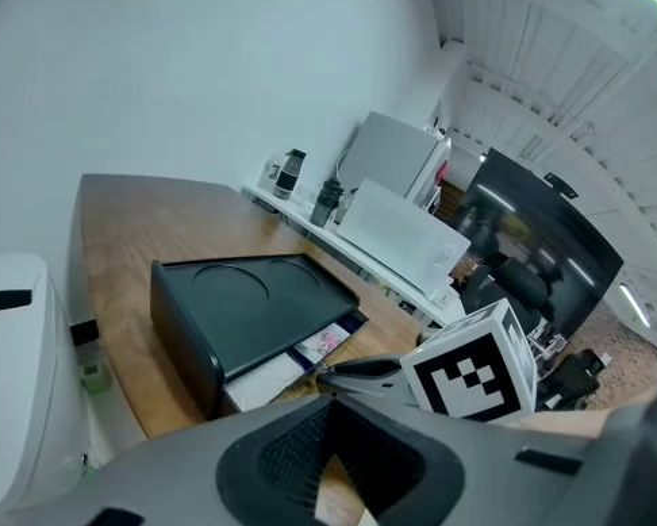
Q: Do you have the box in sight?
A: yep
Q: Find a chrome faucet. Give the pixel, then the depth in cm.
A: There isn't a chrome faucet in this view.
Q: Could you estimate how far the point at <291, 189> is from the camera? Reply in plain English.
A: Judging by eye, the point at <291, 189> is 100.9cm from the camera.
